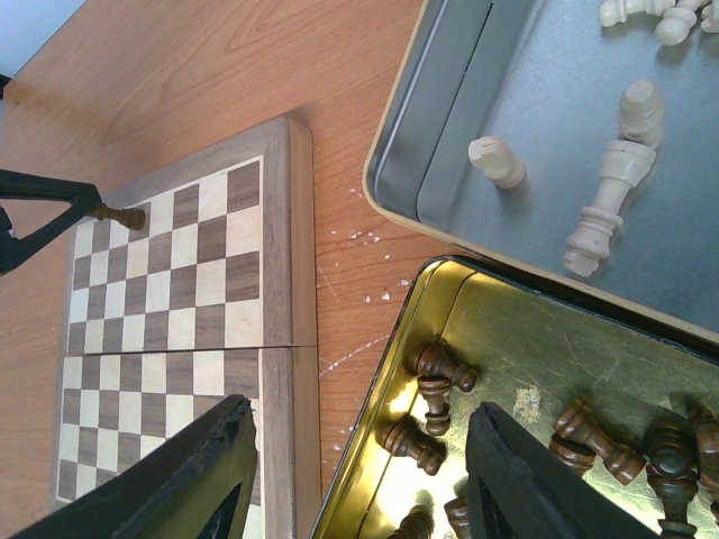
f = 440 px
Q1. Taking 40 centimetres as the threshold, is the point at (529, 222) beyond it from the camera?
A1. no

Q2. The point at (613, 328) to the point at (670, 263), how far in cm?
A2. 3.3

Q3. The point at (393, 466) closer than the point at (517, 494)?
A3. no

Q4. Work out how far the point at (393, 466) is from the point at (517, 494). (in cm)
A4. 17.6

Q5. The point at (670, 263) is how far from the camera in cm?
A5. 17.3

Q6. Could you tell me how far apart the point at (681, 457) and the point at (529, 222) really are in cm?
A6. 10.8

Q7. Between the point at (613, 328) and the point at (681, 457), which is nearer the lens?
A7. point at (681, 457)

